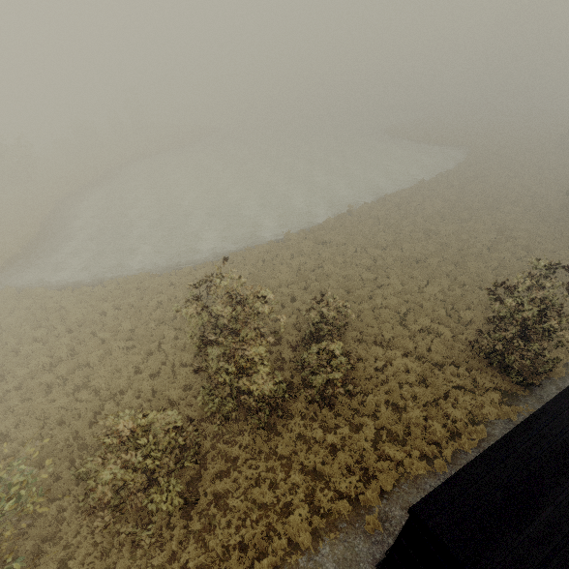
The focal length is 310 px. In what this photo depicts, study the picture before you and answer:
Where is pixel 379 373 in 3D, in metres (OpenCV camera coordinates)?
(4.04, 3.78, 13.20)

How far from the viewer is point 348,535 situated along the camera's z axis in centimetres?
847

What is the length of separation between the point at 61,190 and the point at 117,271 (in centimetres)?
2186

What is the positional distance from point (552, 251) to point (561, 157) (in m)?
25.7

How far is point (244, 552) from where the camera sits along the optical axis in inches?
337

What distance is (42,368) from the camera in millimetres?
14205

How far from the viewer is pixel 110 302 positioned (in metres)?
17.7

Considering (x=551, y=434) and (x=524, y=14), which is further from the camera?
(x=524, y=14)

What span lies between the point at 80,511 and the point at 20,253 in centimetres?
2241

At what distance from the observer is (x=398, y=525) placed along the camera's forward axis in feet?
28.1

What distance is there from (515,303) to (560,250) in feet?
48.5

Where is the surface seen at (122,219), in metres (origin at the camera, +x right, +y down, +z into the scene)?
(-15.25, -6.12, 28.86)

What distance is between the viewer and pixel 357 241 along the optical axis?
22164 mm

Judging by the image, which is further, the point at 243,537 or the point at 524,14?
the point at 524,14

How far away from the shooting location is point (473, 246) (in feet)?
69.7

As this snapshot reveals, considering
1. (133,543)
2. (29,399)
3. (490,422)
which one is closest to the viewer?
(133,543)

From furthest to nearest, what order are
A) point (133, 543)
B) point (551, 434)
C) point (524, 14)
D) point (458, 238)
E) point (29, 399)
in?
point (524, 14) > point (458, 238) > point (29, 399) > point (133, 543) > point (551, 434)

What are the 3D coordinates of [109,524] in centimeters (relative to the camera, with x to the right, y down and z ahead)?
(-441, 606, 754)

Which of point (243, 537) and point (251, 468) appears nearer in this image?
point (243, 537)

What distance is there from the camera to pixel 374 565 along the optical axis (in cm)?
787
